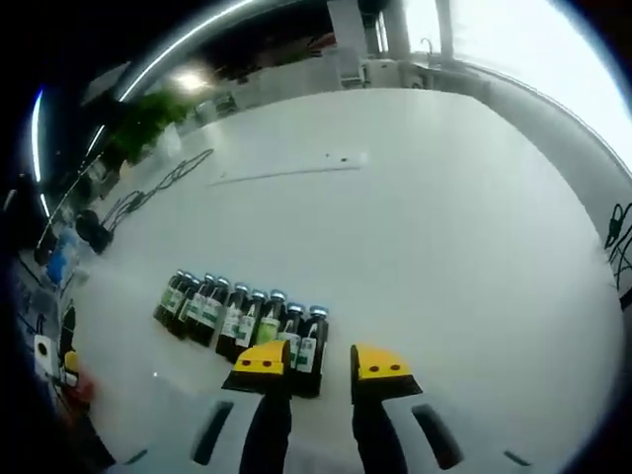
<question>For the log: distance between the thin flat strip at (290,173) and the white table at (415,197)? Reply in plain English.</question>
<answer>It comes to 7.3 inches.</answer>
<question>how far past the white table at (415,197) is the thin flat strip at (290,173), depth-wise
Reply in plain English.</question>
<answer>About 3.2 inches further away.</answer>
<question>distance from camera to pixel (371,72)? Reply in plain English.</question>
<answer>Estimated at 73.6 inches.</answer>
